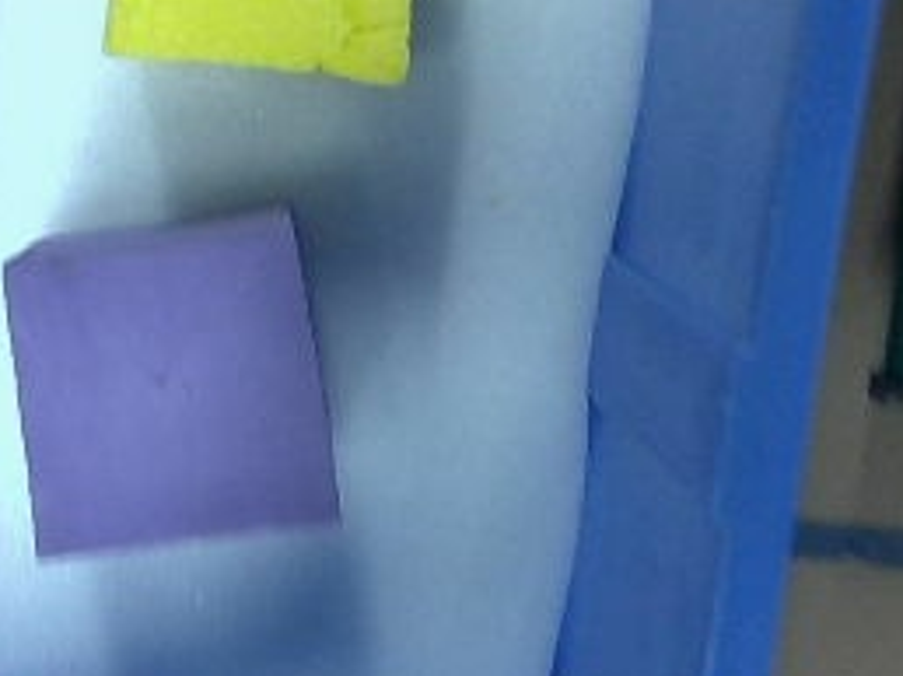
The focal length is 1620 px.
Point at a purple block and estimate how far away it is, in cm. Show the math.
Location: (169, 359)
Edge pixels: (151, 230), (188, 536)
Apparent span = √((188 − 151)² + (536 − 230)²) = 308 px
Real span ≈ 6.1 cm
Distance = focal length × real span ÷ apparent span = 1620 × 6.1 ÷ 308 = 32.1 cm
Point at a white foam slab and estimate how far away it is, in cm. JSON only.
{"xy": [456, 190], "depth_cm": 36.7}
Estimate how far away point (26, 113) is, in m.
0.365
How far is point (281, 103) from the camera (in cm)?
36.5
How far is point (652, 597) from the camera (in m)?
0.310
